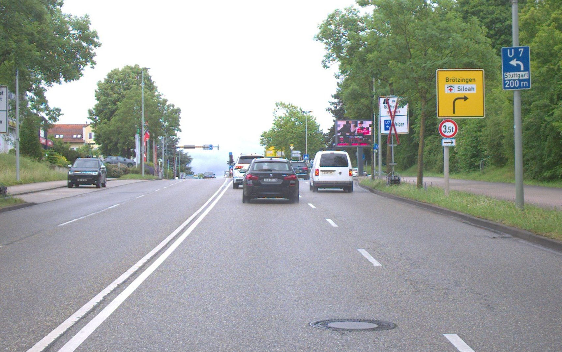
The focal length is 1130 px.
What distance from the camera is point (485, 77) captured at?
3509 cm

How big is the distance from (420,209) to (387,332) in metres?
21.6

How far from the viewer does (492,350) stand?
882 centimetres

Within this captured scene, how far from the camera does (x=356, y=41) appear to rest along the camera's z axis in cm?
4928

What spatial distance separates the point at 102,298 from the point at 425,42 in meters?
31.9

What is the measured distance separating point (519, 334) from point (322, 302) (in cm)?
263

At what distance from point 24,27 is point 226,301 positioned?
22.8 metres

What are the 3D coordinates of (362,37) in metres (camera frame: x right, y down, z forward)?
(3.53, -6.02, 49.23)

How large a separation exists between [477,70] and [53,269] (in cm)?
2210

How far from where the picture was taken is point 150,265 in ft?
51.0

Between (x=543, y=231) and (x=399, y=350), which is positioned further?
(x=543, y=231)

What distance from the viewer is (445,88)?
114 ft

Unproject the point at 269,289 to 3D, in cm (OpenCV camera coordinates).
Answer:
(-13, 129, 1300)

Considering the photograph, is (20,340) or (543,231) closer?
(20,340)

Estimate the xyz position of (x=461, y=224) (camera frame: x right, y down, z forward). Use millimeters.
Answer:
(4017, 1064, 25137)

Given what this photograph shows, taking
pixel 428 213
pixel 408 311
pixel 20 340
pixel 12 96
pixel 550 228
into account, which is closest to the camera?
pixel 20 340

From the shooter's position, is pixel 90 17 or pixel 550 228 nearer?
pixel 550 228

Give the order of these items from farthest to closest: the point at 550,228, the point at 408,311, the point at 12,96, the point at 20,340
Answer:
1. the point at 12,96
2. the point at 550,228
3. the point at 408,311
4. the point at 20,340

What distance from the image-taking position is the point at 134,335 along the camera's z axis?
9.56 m

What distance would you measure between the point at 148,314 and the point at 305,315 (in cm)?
150

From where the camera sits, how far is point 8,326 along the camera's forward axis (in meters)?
10.2

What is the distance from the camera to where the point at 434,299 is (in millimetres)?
12041

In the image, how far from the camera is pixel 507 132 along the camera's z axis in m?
64.9
